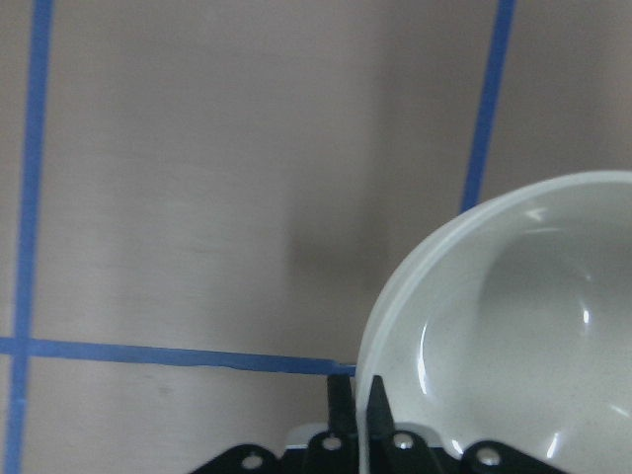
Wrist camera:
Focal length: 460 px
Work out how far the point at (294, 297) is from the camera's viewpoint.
I'd say 0.242 m.

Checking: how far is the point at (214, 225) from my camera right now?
0.235 m from the camera.

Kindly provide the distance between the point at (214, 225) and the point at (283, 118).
My estimate is 0.066 m.

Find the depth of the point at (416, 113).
Roughly 0.243 m.

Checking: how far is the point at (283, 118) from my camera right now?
Estimated at 0.235 m.

